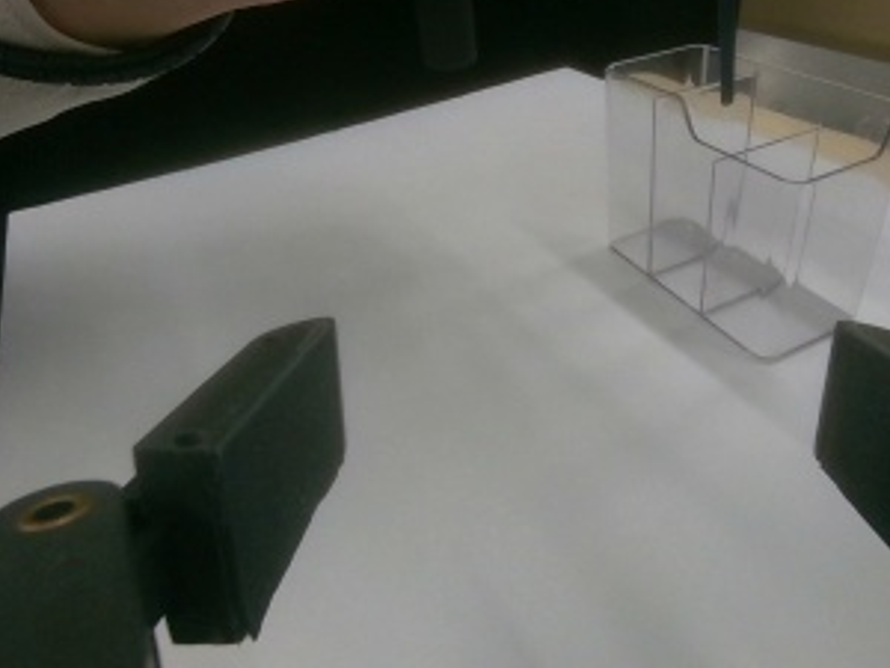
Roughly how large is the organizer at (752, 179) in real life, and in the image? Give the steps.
True size ~ 12.8 cm
Edge pixels: (610, 166), (876, 241)
Apparent size = sqrt((876 - 610)**2 + (241 - 166)**2) = 276 px
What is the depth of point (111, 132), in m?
0.95
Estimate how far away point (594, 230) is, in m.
0.38
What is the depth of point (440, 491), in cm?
23.8
